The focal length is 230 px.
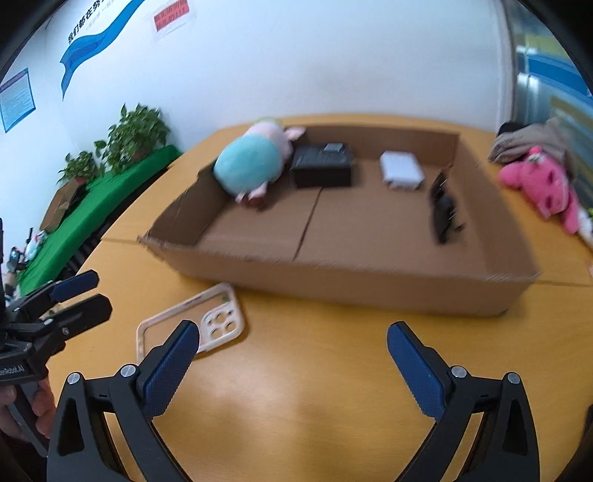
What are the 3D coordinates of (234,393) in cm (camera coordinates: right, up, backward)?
(-5.5, -13.1, -18.4)

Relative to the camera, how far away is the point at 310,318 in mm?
228

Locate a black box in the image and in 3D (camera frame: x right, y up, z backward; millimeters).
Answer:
(322, 167), at (47, 142, -343)

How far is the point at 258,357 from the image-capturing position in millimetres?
207

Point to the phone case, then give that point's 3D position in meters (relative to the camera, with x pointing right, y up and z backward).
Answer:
(218, 319), at (-0.084, -0.072, -0.242)

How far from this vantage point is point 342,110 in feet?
2.563

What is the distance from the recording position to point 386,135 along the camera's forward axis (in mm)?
372

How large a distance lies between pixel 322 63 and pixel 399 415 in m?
1.013

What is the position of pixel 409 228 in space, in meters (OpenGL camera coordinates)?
(0.158, 0.037, -0.279)

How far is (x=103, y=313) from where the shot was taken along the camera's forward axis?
0.358 ft

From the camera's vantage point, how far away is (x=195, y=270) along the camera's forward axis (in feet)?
0.844

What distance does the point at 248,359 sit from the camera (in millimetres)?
207

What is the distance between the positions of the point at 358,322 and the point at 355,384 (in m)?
0.064

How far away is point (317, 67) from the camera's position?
26.03 inches

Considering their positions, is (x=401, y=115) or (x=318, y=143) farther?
(x=401, y=115)

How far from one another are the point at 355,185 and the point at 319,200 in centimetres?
7.5

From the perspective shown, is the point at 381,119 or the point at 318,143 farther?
the point at 381,119

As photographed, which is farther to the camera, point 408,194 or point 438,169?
point 438,169

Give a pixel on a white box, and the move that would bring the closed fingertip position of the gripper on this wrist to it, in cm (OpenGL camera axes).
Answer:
(402, 171), offset (18.5, 18.0, -20.6)

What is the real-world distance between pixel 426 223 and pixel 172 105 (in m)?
1.289
